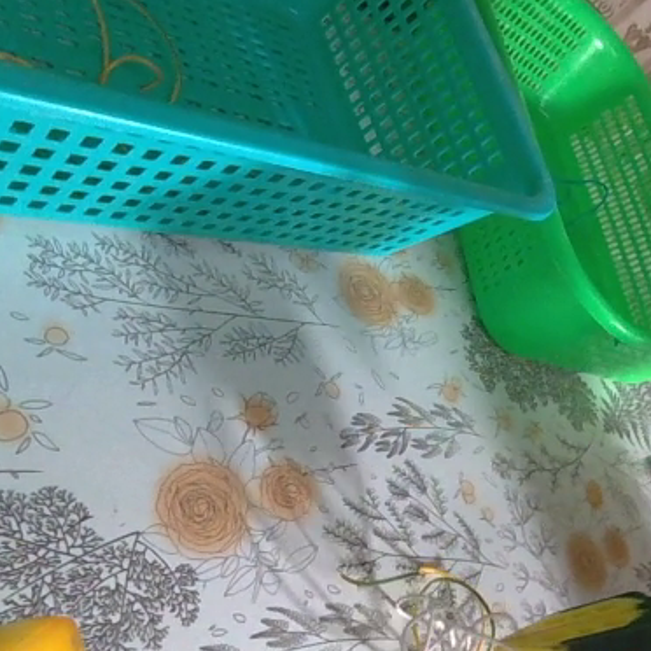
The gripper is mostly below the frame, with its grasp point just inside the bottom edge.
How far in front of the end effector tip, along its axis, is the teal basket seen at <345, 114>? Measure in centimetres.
40.7
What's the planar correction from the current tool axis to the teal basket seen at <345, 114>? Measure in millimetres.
46 to the left, then 44 up
